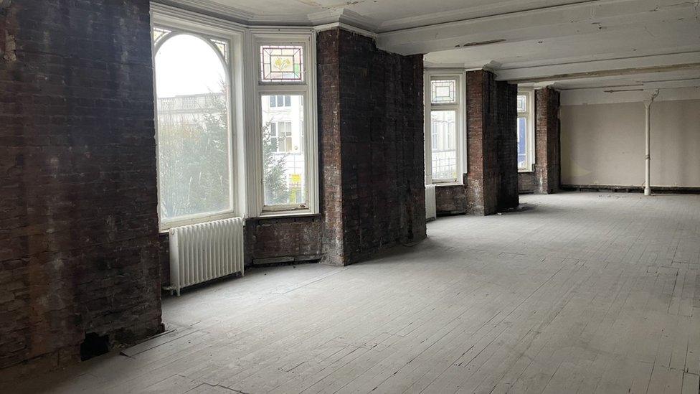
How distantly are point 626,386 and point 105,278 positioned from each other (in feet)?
12.2

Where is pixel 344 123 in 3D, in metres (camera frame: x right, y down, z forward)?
(-0.07, -0.95, 6.95)

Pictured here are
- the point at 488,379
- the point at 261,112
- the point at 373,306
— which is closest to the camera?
the point at 488,379

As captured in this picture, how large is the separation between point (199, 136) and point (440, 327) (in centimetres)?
352

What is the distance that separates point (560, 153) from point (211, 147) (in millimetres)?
13459

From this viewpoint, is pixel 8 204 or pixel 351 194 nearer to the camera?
pixel 8 204

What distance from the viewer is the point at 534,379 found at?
3486 millimetres

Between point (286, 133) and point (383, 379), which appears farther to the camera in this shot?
point (286, 133)

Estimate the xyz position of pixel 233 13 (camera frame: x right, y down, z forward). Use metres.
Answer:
(-1.38, -2.17, 6.33)

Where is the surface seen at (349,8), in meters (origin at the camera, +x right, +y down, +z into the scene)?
(0.00, -2.26, 6.40)

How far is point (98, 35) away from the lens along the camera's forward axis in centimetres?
398

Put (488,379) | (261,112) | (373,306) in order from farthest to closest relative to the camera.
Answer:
(261,112), (373,306), (488,379)

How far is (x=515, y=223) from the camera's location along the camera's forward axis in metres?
10.4

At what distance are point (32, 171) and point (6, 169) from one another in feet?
0.52

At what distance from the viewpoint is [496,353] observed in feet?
12.9

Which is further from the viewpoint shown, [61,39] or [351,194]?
[351,194]

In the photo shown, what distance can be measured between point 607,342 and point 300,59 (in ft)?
15.9

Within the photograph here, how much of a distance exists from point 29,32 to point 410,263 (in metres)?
4.96

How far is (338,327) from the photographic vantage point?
15.0ft

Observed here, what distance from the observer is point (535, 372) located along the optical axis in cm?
359

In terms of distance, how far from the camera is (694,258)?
23.0 feet

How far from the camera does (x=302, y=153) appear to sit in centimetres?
707

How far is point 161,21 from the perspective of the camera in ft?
18.5
